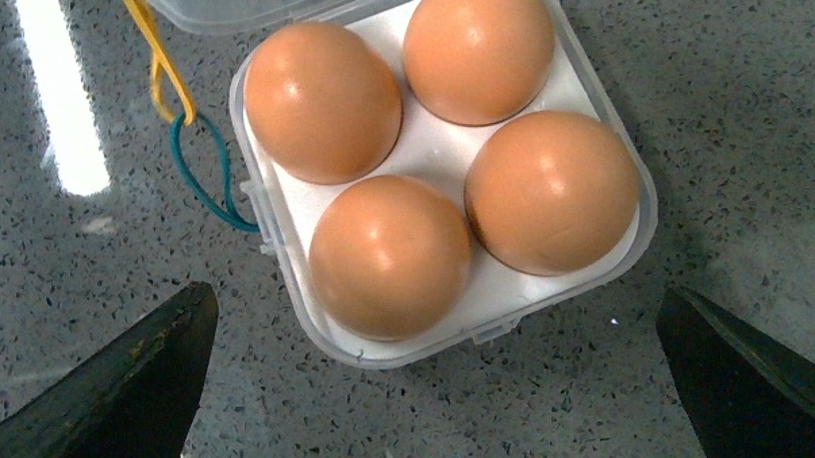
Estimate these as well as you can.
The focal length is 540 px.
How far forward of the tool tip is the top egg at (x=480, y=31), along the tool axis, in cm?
Roughly 5.5 cm ahead of the tips.
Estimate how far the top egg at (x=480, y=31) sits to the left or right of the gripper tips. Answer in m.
0.015 m to the right, approximately.
